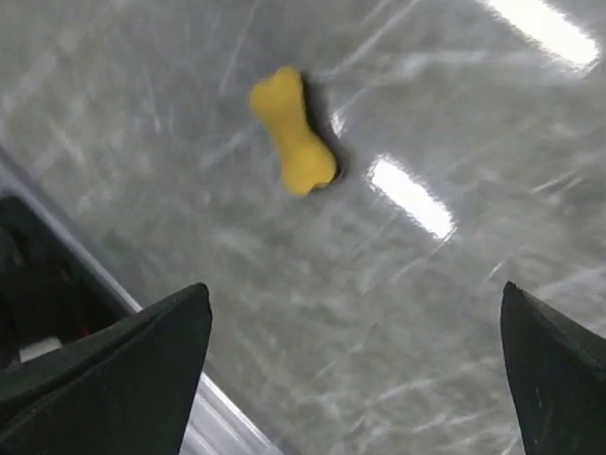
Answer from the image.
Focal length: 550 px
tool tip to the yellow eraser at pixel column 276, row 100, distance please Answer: 21.4 cm
